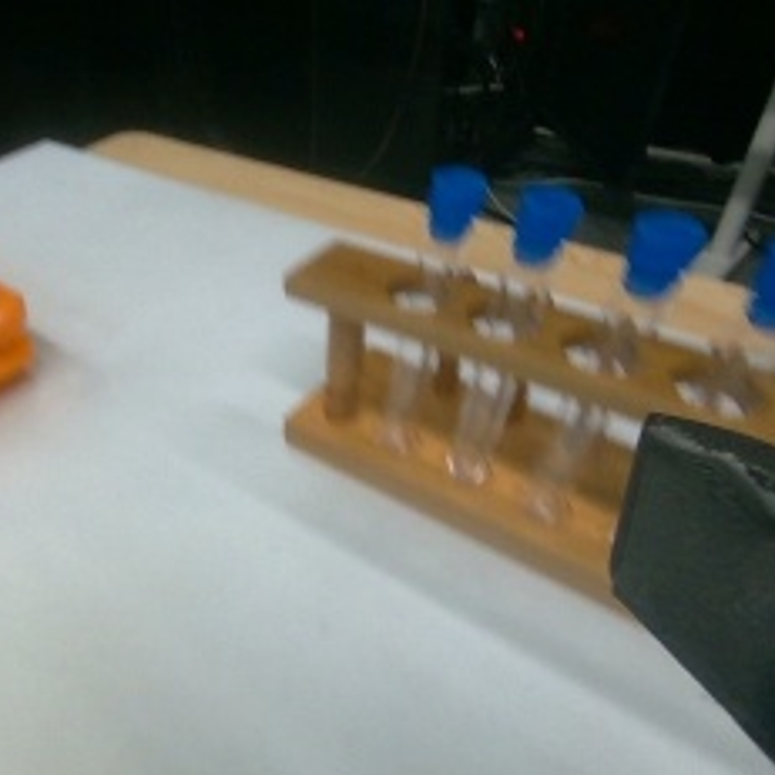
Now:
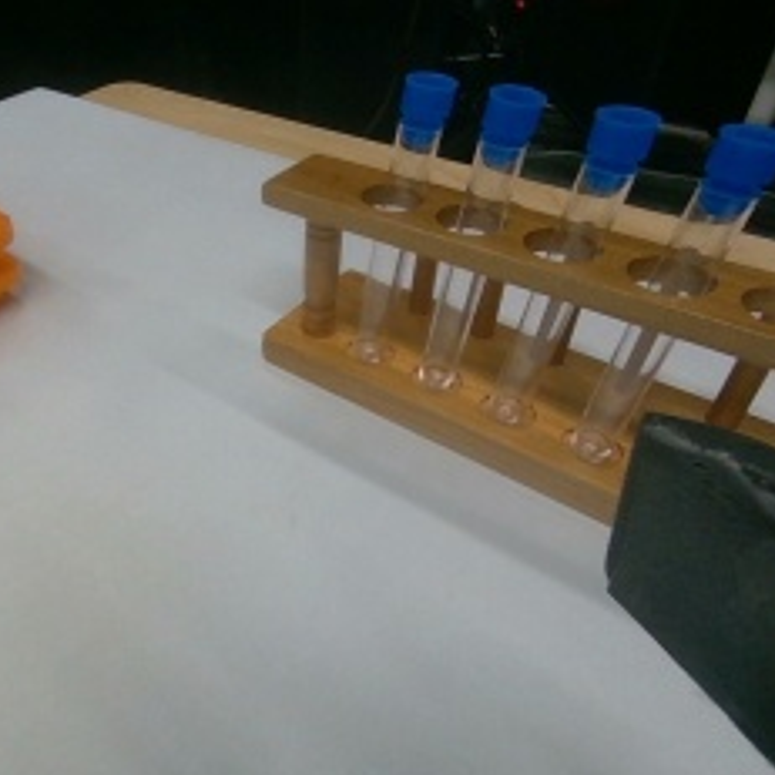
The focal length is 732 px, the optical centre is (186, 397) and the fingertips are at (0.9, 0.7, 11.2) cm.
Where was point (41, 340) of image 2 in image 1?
[55, 420]
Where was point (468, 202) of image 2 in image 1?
[499, 301]
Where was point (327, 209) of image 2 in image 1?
[350, 303]
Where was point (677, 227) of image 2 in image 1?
[725, 340]
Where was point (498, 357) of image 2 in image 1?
[532, 446]
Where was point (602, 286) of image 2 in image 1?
[647, 398]
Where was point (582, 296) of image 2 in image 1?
[625, 406]
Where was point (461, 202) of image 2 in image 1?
[491, 300]
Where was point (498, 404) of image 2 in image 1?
[534, 501]
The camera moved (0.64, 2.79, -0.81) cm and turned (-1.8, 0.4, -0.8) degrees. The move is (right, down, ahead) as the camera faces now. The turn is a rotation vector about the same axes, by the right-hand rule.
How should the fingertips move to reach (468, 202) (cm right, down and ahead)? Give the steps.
Match in image 1: (499, 301)
Lens distortion: small
Without the rotation = (499, 301) rotated by (1.8, -0.4, 0.8) degrees = (496, 282)
Parallax in y = 282 - 202 = 80 px
Pixels from centre = 282 - 397 = -115 px
Depth = (focal length * move down - pixels from centre * move ahead) / parallax = (732 * 2.79 - (-115) * (-0.81)) / 80 = (2042.28 - 93.15) / 80 = 1949.13 / 80 = 24.4 cm
Right of the camera = (x - centre x) * depth / focal length = (468 - 186) * 24.4 / 732 = 9.4 cm
Down from the camera = (y - centre y) * depth / focal length = (202 - 397) * 24.4 / 732 = -6.5 cm
Offset = (right, down, depth) - fingertips = (9.4, -6.5, 24.4) - (0.9, 0.7, 11.2) = (8.5, -7.2, 13.2) cm
Between the fingers? no
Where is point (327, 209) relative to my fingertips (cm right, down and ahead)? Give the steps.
Match in image 1: (350, 303)
Lens distortion: small
Without the rotation = (350, 303) rotated by (1.8, -0.4, 0.8) degrees = (347, 282)
Parallax in y = 282 - 209 = 73 px
Pixels from centre = 282 - 397 = -115 px
Depth = (focal length * move down - pixels from centre * move ahead) / parallax = (732 * 2.79 - (-115) * (-0.81)) / 73 = (2042.28 - 93.15) / 73 = 1949.13 / 73 = 26.7 cm
Right of the camera = (x - centre x) * depth / focal length = (327 - 186) * 26.7 / 732 = 5.1 cm
Down from the camera = (y - centre y) * depth / focal length = (209 - 397) * 26.7 / 732 = -6.9 cm
Offset = (right, down, depth) - fingertips = (5.1, -6.9, 26.7) - (0.9, 0.7, 11.2) = (4.2, -7.6, 15.5) cm
Between the fingers? no
